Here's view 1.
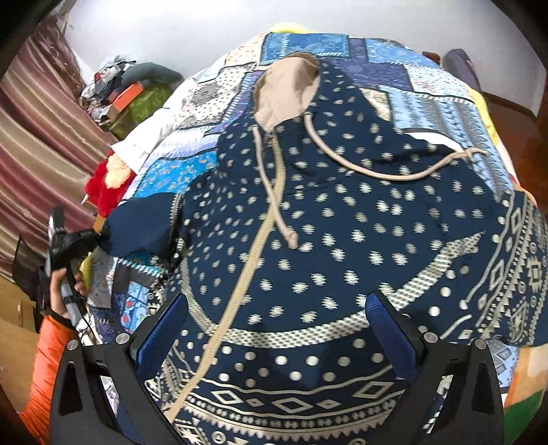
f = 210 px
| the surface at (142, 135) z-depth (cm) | 53.9 |
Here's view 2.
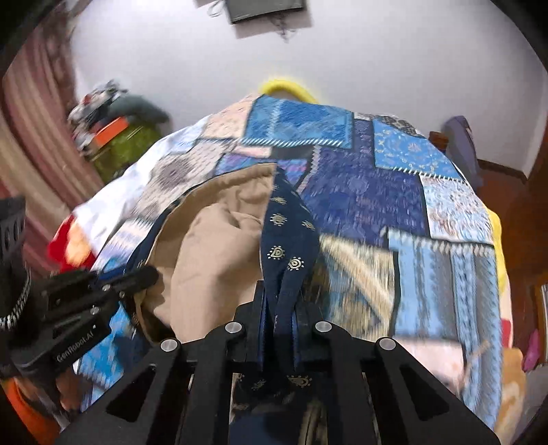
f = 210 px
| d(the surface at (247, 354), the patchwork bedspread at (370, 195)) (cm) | 28.7 |
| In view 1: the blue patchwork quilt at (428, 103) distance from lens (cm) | 22.1 |
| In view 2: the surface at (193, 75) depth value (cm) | 99.9 |
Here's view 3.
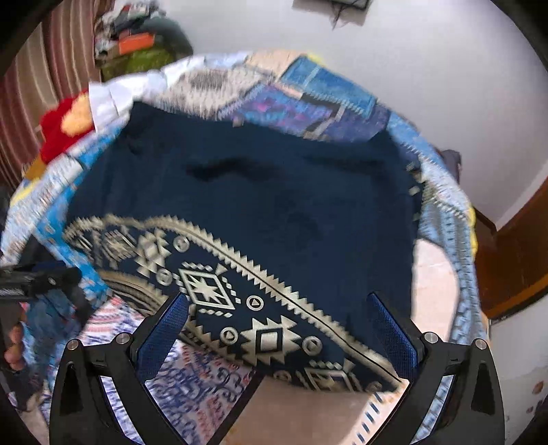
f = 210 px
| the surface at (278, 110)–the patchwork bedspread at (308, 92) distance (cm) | 12.0 |
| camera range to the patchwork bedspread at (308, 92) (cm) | 45.2 |
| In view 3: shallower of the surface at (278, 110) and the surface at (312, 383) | surface at (312, 383) |
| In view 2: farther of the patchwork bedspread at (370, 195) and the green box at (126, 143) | green box |
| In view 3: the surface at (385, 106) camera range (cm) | 45.9 |
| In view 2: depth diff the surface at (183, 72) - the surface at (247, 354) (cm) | 91.7 |
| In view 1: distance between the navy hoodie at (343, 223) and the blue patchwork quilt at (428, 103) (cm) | 26.8 |
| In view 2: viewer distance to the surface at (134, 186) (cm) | 51.3 |
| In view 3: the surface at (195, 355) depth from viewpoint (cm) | 13.2 |
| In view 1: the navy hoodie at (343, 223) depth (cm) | 19.9 |
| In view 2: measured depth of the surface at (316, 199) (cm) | 29.4 |
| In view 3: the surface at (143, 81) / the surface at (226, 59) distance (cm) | 26.1 |
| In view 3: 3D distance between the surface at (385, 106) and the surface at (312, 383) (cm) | 64.3 |
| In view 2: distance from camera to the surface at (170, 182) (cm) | 44.9 |
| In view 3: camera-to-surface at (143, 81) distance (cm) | 40.2 |
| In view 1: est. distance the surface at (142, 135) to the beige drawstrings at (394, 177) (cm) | 71.3 |
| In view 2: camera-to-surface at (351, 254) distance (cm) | 22.1 |
